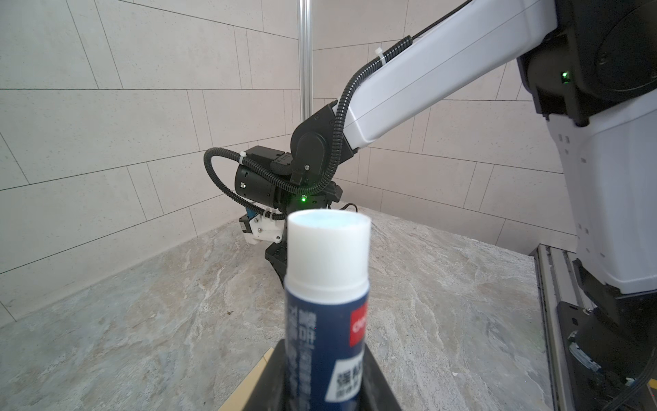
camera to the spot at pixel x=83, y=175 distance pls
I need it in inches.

About 17.2 in from the camera.

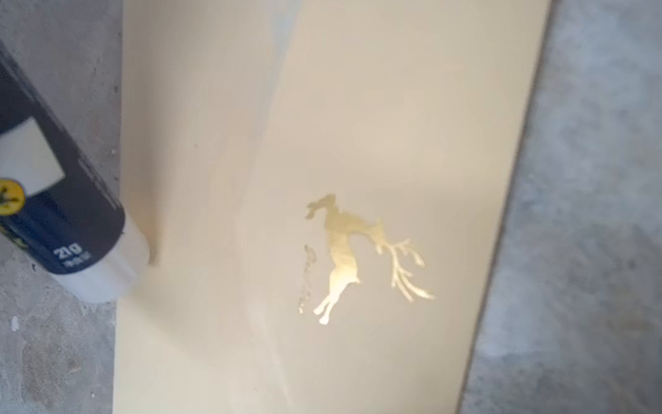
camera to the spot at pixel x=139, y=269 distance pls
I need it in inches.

About 4.3 in from the camera.

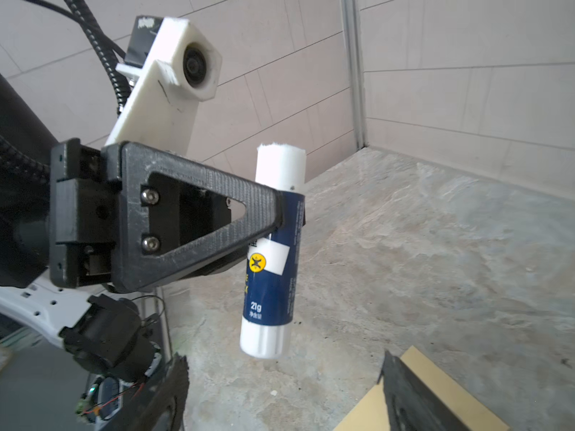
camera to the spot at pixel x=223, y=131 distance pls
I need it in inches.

About 25.4 in from the camera.

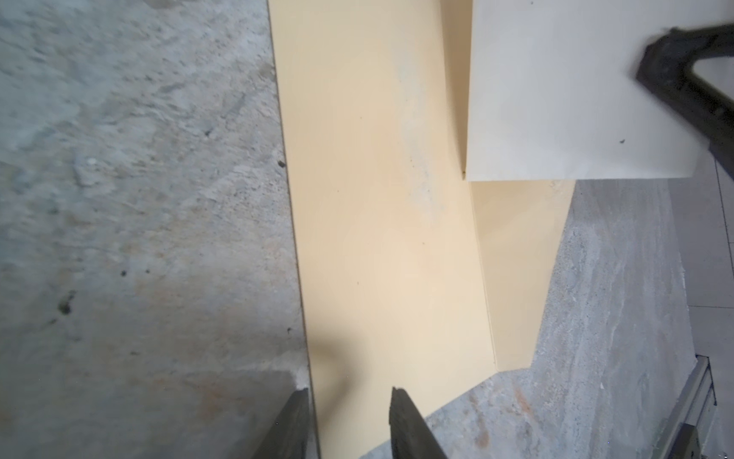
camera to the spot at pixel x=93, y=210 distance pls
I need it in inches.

About 2.7 in from the camera.

